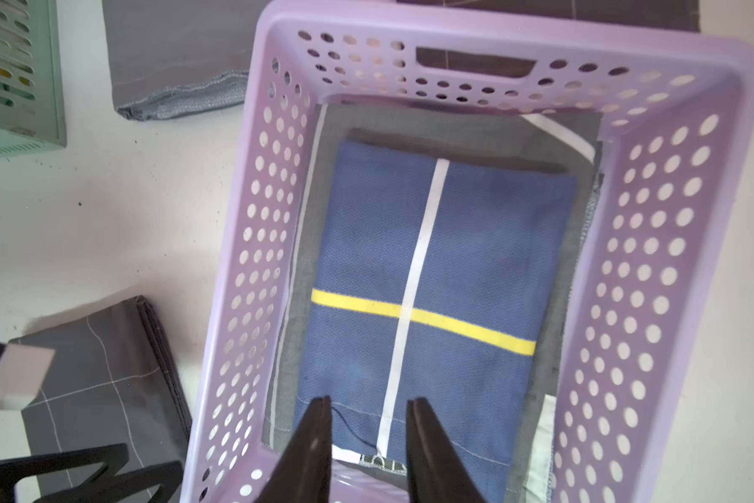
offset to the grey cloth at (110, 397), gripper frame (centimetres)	left 26.9 / down 15.9 / forward 12.9
